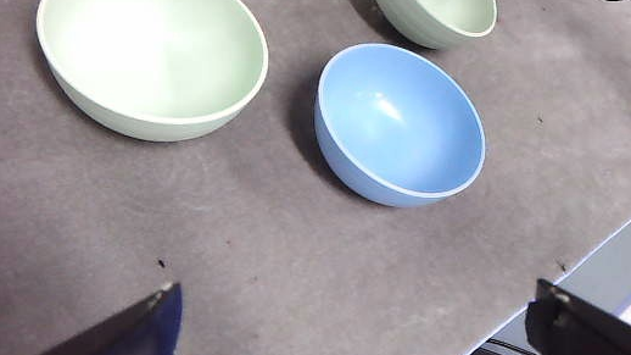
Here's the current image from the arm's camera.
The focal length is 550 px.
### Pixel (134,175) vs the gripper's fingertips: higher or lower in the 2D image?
Higher

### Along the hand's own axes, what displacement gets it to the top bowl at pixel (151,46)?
14.8 cm left, 2.7 cm up and 29.6 cm forward

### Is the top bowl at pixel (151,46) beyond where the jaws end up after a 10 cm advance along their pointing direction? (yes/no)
Yes

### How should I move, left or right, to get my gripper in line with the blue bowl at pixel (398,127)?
Right

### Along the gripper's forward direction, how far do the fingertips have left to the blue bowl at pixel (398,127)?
33.5 cm

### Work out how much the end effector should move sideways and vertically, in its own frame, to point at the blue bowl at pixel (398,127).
3.5 cm right and 4.2 cm down

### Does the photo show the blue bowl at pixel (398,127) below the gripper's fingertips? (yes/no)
No

